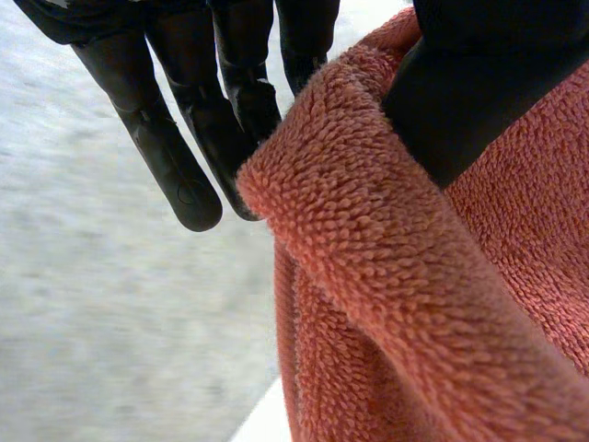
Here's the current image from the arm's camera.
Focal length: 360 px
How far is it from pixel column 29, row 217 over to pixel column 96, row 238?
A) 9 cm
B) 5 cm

A) 9 cm

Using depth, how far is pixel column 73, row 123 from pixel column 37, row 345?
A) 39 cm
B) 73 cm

A) 39 cm

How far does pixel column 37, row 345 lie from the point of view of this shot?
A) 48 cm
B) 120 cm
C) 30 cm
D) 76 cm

A) 48 cm

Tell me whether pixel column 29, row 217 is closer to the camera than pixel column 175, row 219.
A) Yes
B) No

A) Yes

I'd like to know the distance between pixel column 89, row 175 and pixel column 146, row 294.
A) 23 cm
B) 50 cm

A) 23 cm

